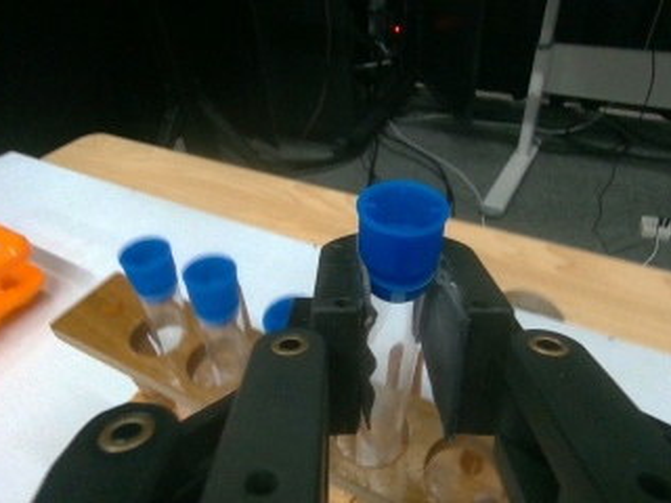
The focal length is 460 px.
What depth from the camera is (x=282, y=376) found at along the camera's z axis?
0.062 meters

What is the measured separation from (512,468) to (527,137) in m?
1.613

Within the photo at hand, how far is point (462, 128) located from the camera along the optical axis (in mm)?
1815

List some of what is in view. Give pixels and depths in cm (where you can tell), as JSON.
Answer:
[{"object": "clear tube", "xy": [388, 355]}, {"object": "wooden rack", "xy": [103, 319], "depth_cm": 18.5}]

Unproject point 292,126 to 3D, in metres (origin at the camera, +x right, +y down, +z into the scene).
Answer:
(-0.147, -0.430, 1.575)

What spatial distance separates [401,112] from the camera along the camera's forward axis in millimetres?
1967

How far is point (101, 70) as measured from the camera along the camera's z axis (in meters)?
1.302

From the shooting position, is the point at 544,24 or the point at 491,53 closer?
the point at 544,24

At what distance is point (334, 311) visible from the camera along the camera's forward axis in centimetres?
7.3

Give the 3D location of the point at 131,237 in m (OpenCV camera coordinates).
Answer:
(-0.165, -0.011, 0.371)

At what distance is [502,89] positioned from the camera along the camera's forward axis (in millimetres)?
1947

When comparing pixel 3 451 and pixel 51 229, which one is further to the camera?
pixel 51 229

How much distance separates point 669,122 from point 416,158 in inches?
39.06

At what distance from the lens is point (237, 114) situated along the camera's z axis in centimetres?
153.9

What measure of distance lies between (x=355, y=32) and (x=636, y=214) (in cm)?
110.3

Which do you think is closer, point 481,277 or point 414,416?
point 481,277

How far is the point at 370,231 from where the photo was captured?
6.6 cm
